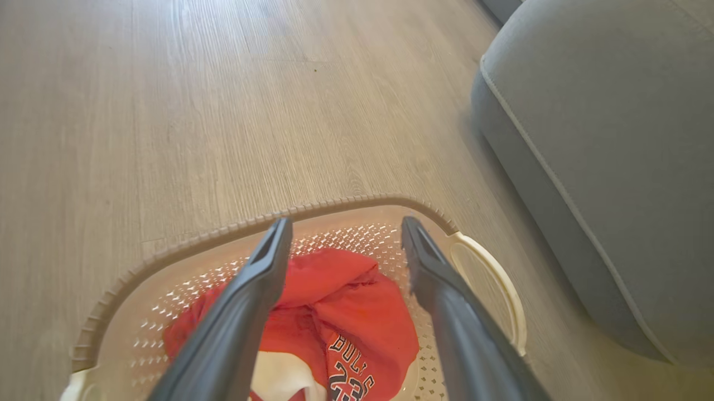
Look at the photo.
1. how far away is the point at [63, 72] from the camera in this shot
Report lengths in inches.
The range from the camera to the point at [63, 72] is 14.7 inches.
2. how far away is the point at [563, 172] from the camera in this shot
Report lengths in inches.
The range from the camera to the point at [563, 172] is 15.7 inches.
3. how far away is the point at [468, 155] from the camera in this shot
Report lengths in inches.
The range from the camera to the point at [468, 155] is 22.0 inches.
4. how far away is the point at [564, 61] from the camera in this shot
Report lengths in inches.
The range from the camera to the point at [564, 61] is 14.8 inches.
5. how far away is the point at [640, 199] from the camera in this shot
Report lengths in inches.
The range from the camera to the point at [640, 199] is 12.7 inches.
